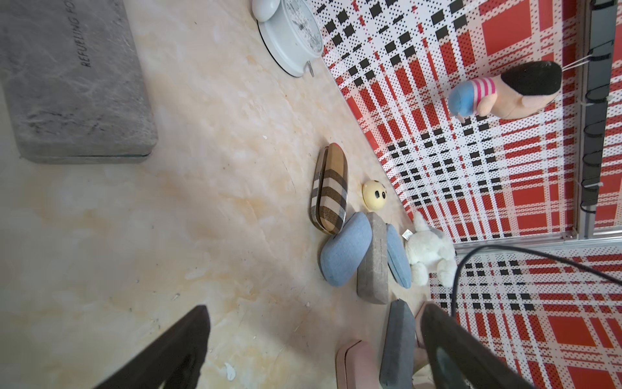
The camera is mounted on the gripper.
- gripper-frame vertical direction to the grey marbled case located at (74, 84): up
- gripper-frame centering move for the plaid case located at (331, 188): right 0.027 metres / down 0.058 metres
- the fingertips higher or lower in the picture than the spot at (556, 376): higher
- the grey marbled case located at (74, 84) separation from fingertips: 0.188 metres
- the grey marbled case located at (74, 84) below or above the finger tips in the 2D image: above
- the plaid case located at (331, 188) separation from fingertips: 0.247 metres
